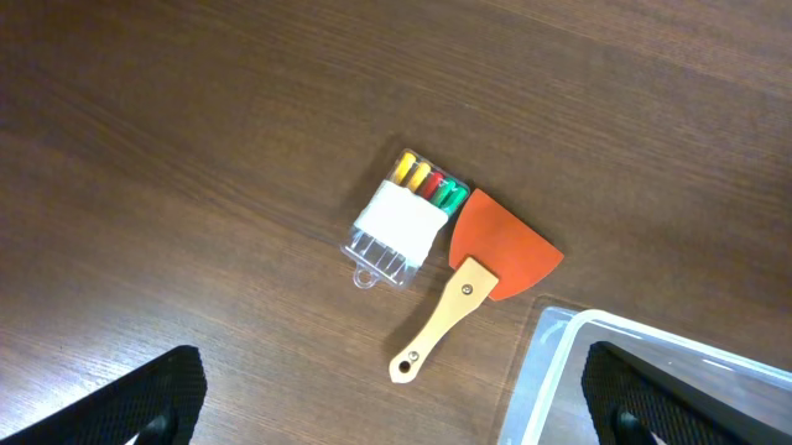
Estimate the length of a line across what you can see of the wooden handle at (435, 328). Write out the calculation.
Physical size ≈ 12.9 cm
Opposite edges: (393, 381), (483, 268)
Size in pixels = √((483 - 393)² + (381 - 268)²) = 144 px
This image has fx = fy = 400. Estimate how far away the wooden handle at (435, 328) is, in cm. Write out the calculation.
Distance from the camera = focal length · physical size / size in pixels = 400 · 12.9 / 144 = 35.8 cm
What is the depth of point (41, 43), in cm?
41.4
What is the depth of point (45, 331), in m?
0.393
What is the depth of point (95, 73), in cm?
40.8
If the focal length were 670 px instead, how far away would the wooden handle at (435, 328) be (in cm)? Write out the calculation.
Distance from the camera = focal length · physical size / size in pixels = 670 · 12.9 / 144 = 60.0 cm
